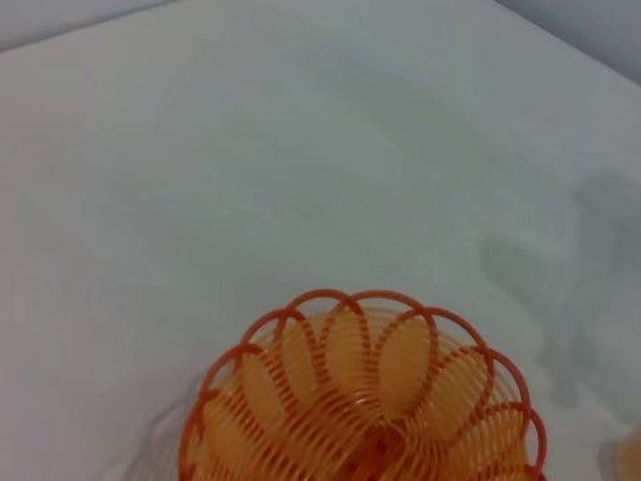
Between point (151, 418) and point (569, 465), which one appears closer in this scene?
point (151, 418)

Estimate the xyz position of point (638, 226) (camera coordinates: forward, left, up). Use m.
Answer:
(0.612, -0.238, 0.010)

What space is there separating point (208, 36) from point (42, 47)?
0.12 metres

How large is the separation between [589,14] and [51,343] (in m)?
0.68

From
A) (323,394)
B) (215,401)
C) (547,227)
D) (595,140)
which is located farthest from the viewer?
(595,140)

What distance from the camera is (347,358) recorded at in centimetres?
36.6

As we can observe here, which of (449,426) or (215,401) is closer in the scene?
(215,401)

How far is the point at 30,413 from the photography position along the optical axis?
0.32 m

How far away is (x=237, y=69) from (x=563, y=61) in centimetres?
38.1

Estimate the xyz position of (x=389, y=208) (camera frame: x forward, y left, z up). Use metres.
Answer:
(0.512, -0.043, 0.020)

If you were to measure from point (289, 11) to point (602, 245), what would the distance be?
30.4 centimetres

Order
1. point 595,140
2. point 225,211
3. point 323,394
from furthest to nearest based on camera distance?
point 595,140
point 225,211
point 323,394

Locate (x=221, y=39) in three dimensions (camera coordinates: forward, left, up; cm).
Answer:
(59.0, 7.1, 14.3)

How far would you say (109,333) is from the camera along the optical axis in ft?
1.20

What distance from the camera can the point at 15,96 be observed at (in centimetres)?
46.1

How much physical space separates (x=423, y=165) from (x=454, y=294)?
125 millimetres

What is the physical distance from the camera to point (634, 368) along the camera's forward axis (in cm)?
48.3

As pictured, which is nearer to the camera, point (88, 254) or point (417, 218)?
point (88, 254)

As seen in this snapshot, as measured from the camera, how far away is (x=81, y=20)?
1.723 feet

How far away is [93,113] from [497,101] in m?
0.35

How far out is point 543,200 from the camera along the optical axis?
0.59 meters

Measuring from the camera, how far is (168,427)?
1.115ft

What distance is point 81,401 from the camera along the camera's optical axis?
13.17 inches
